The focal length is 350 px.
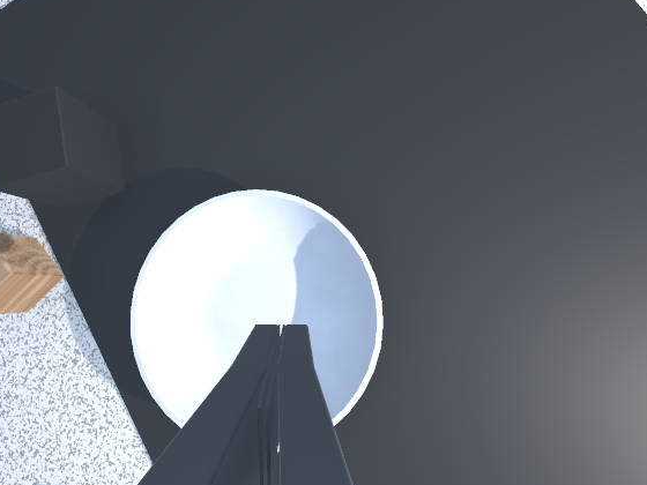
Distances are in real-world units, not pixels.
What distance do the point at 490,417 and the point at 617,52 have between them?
0.219 m

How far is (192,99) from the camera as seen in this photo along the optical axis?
0.792ft

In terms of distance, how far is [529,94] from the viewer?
8.49 inches

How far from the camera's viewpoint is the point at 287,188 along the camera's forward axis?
22.5cm

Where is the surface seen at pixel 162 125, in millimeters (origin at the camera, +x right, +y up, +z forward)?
(-110, 79, 242)

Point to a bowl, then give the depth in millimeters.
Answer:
[248,284], 216 millimeters

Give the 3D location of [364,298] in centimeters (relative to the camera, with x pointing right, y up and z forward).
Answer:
(2.2, -3.1, 19.1)

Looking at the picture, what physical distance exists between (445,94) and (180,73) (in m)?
0.174

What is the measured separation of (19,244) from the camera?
0.223 meters

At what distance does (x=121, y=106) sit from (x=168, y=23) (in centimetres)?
6.6

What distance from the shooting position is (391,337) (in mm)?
206

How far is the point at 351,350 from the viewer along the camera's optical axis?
19.3cm

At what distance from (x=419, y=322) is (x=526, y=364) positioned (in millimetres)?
60

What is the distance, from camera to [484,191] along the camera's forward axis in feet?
0.692

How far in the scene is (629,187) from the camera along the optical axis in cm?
20.2

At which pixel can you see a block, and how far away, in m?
(2,274), 0.201 m
